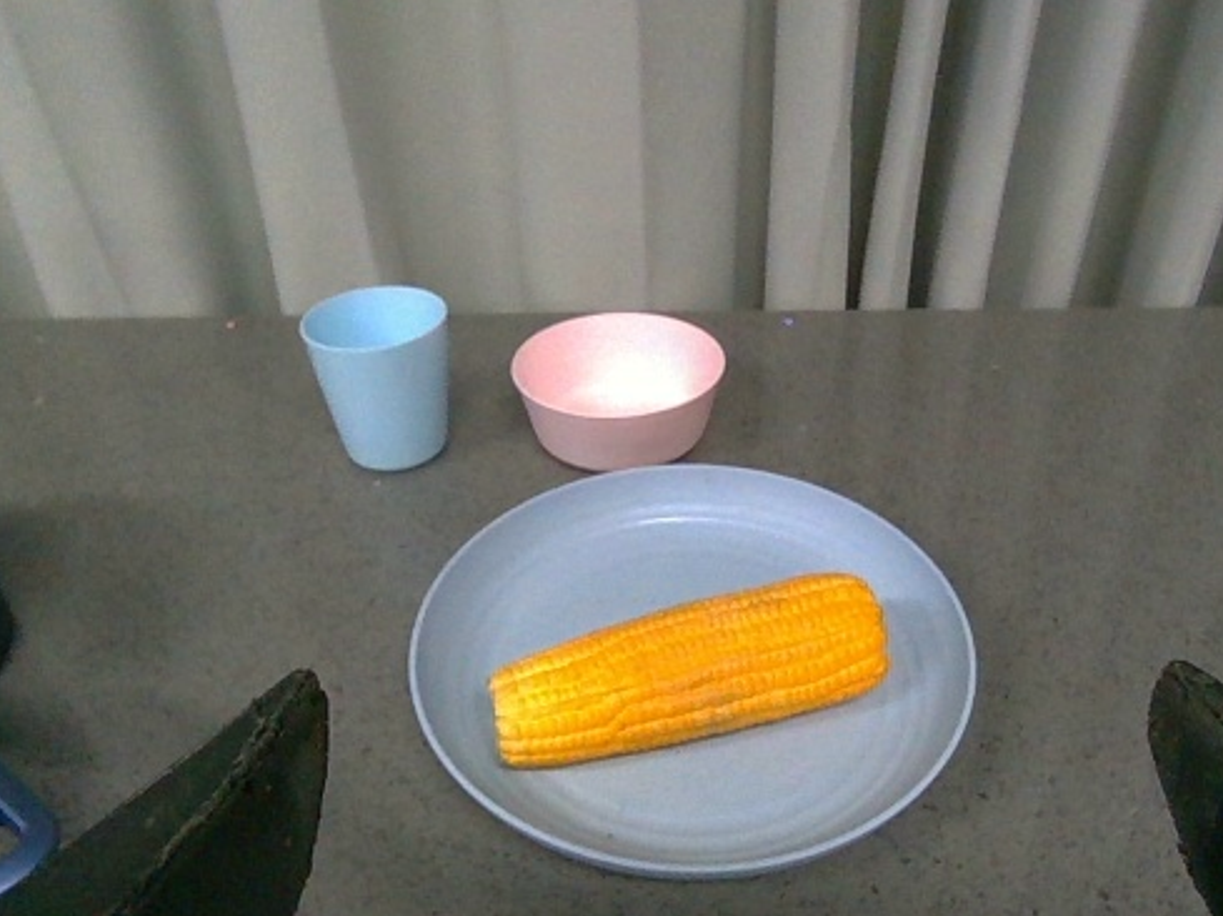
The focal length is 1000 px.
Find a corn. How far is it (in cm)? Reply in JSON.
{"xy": [761, 656], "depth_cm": 36.9}
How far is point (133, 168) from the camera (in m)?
0.656
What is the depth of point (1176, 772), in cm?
9.5
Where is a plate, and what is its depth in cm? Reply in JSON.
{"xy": [598, 551], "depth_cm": 47.5}
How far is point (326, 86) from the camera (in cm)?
61.7
